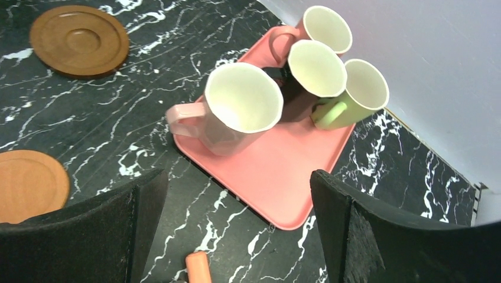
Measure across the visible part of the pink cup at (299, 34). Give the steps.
Actual size: about 12.3 cm
Opposite edges: (269, 39), (349, 27)
Apparent size = sqrt((349 - 269)^2 + (39 - 27)^2) = 81 px
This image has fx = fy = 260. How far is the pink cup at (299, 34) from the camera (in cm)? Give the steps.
Distance from the camera = focal length * actual size / apparent size = 260 * 12.3 / 81 = 39.5 cm
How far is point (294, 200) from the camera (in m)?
0.37
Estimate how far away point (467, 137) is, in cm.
48.3
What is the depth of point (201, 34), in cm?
41.1
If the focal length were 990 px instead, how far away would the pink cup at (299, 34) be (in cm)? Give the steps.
Distance from the camera = focal length * actual size / apparent size = 990 * 12.3 / 81 = 150.3 cm
